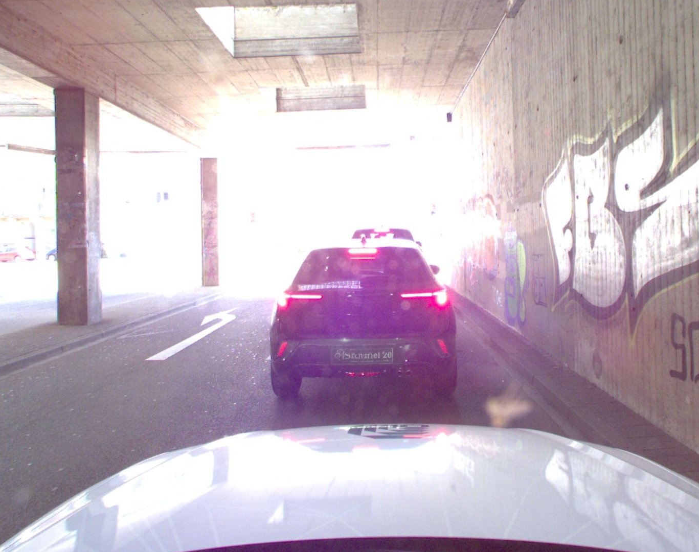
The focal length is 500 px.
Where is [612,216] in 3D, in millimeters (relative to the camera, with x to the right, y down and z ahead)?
(2327, -521, 4187)

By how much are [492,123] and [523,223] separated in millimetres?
2559

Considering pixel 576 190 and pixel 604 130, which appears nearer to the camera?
pixel 604 130

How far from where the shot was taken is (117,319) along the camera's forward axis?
30.9ft

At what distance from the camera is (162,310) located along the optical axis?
10.8 metres

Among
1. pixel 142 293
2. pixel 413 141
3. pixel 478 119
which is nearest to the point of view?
pixel 478 119

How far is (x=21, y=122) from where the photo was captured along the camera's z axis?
1380cm

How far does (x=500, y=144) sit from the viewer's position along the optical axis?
26.0 feet

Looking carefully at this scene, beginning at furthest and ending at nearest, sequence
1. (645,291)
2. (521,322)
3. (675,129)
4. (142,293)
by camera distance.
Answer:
(142,293) → (521,322) → (645,291) → (675,129)

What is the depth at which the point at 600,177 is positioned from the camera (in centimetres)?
437

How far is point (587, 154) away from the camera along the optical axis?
4.56 metres

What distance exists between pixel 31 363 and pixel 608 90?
7.22 metres

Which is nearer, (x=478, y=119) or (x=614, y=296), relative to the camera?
(x=614, y=296)

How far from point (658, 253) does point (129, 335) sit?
7.73 meters

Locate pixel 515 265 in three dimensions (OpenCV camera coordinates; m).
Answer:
(2.53, -0.16, 7.34)

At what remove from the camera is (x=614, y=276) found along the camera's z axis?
4.21 m

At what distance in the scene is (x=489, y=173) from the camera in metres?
8.85

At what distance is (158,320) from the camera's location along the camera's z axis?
9.76m

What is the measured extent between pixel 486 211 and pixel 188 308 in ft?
22.3

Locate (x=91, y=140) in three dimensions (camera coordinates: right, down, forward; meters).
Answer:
(-4.51, -2.37, 8.89)

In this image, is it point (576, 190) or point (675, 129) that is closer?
point (675, 129)

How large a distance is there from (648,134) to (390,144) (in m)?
14.3

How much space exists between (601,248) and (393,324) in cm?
205
